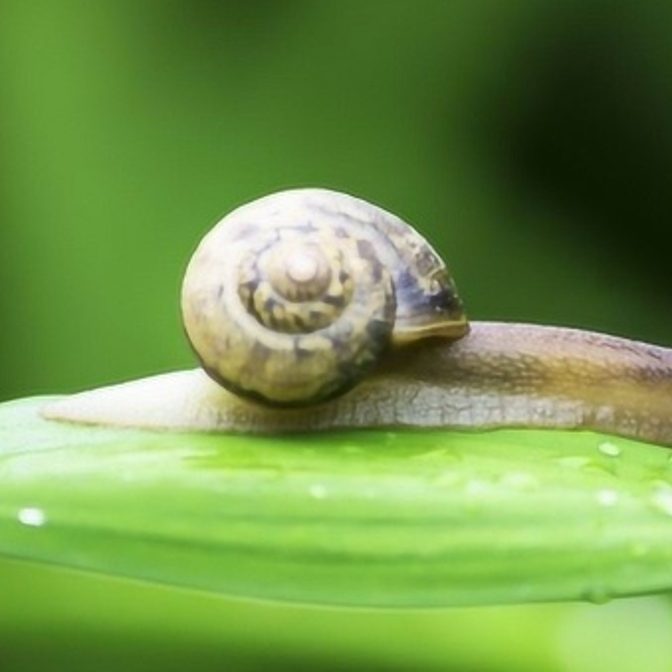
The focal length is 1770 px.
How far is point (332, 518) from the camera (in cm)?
9.7
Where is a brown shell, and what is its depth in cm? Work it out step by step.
Pixel: (312, 296)
Opposite edges: (183, 314), (448, 274)
Size in pixels = √((448 - 183)² + (314 - 274)²) = 268 px
Physical size ≈ 1.8 cm
Depth = focal length · physical size / size in pixels = 1770 · 1.8 / 268 = 11.9 cm
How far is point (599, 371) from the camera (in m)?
0.127
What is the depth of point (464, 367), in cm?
12.5
